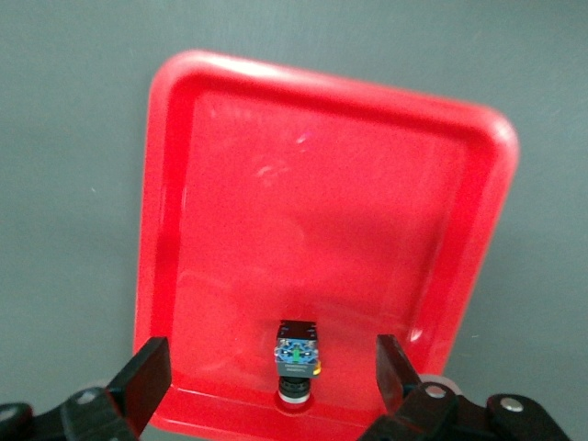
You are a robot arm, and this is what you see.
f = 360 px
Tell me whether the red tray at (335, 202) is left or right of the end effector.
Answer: right
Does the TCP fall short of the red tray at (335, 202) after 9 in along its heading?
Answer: nope
